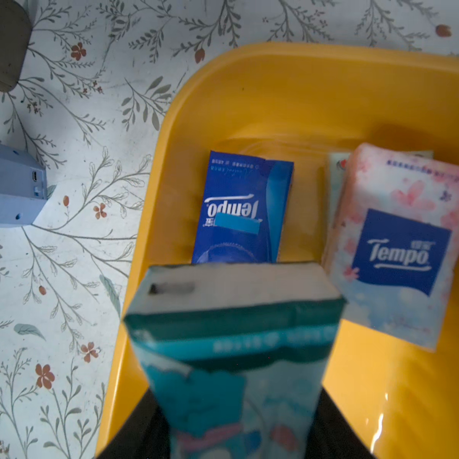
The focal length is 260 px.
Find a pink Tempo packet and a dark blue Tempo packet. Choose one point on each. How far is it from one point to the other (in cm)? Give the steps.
Pink Tempo packet: at (409, 199), depth ≈ 10.8 cm
Dark blue Tempo packet: at (248, 182), depth ≈ 14.6 cm
Offset across the image ≈ 6.8 cm
Depth offset = 14.6 − 10.8 = 3.8 cm
Straight-line distance = √(offset across the image² + depth offset²) = √(6.8² + 3.8²) = 7.8 cm
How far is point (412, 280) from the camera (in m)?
0.11
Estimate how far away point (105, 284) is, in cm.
19.9
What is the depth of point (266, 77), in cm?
12.2
